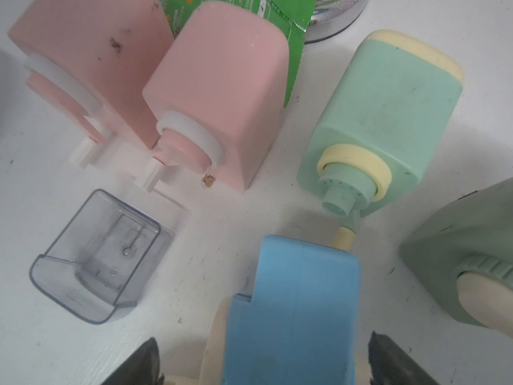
How far is the tray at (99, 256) beyond where the jaws currently end, along the gripper axis?
A) 0.073 m
B) 0.150 m
A) 0.073 m

I'm aiming for the tray: left or right from here?
A) left
B) right
A) left

